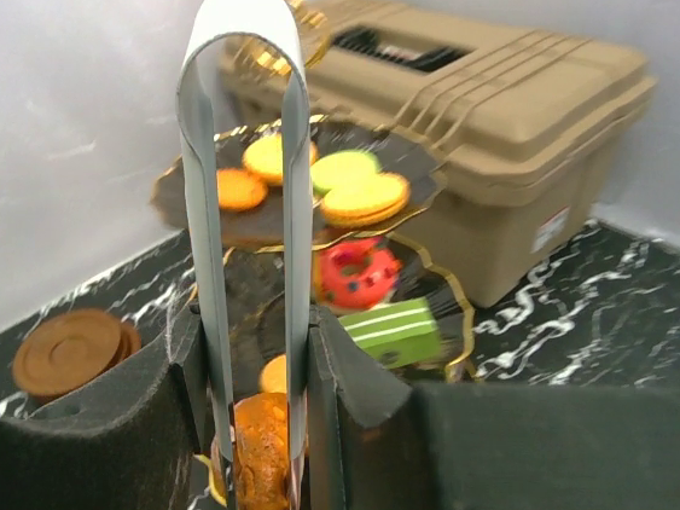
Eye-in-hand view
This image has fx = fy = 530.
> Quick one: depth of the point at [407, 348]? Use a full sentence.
The point at [407, 348] appears at a camera distance of 0.36m.
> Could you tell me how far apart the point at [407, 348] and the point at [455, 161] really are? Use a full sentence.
distance from the point at [407, 348] to the point at [455, 161] is roughly 0.17m
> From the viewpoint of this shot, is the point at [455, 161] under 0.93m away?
Yes.
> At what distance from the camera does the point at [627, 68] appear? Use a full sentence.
The depth of the point at [627, 68] is 0.50m.
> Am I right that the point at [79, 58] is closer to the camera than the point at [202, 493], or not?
No.
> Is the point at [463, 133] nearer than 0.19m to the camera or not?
No.
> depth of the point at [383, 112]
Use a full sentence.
The camera sees the point at [383, 112] at a depth of 0.51m.
